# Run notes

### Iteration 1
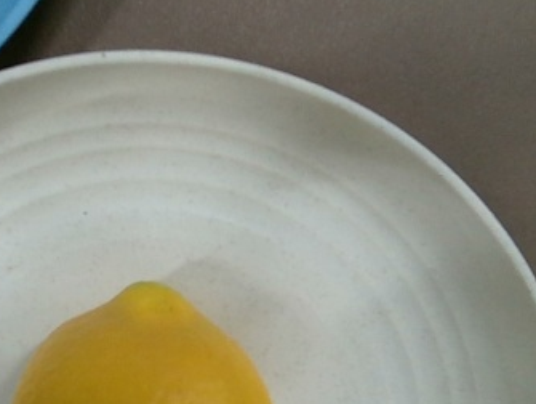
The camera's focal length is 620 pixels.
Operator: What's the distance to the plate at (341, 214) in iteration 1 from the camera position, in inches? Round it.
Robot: 6 inches

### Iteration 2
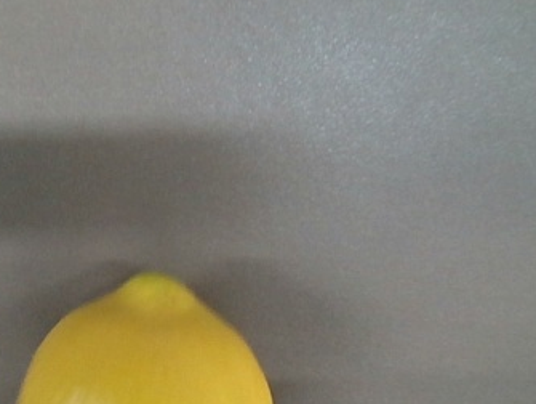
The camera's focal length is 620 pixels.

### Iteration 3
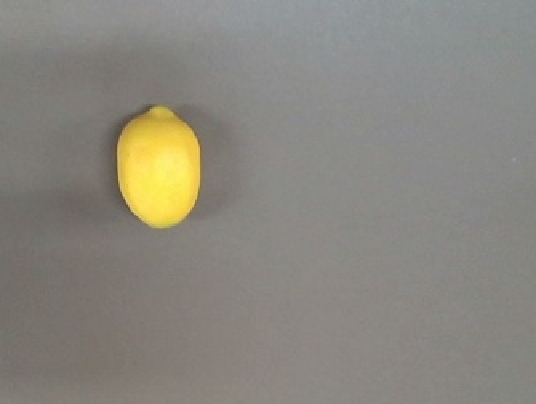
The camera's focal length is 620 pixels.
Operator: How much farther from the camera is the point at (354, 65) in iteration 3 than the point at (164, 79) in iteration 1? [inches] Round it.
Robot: 14 inches
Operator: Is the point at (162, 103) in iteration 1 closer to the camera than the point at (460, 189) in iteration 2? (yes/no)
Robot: Yes
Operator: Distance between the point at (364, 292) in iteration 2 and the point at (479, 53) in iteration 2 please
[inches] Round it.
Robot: 3 inches
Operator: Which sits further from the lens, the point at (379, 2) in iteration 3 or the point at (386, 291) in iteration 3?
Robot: The point at (386, 291) in iteration 3
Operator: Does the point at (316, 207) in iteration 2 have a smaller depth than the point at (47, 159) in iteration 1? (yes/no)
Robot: No
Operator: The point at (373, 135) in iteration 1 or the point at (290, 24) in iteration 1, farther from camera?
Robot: The point at (290, 24) in iteration 1
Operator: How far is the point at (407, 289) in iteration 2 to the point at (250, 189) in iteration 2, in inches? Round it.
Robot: 2 inches
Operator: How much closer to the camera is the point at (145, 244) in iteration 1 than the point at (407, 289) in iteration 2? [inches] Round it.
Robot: 1 inch
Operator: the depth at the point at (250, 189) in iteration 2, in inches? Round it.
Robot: 7 inches
